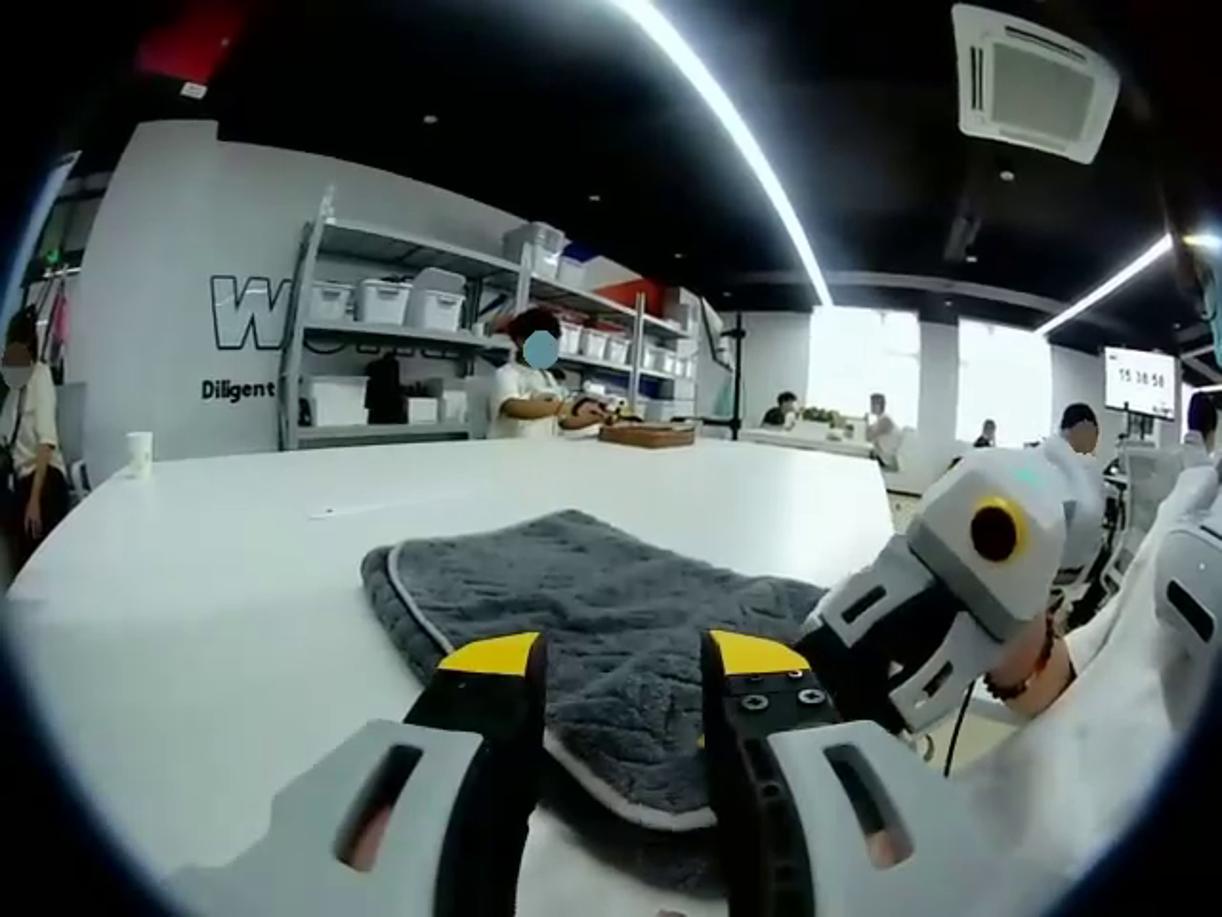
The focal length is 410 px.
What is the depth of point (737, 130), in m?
1.622
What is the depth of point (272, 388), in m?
1.789
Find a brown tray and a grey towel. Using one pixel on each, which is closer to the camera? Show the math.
Brown tray: pixel (631, 434), depth ≈ 144.0 cm
Grey towel: pixel (621, 606), depth ≈ 25.4 cm
Compare the depths: 25.4 < 144.0
Closer to the camera: grey towel
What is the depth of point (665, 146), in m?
2.232
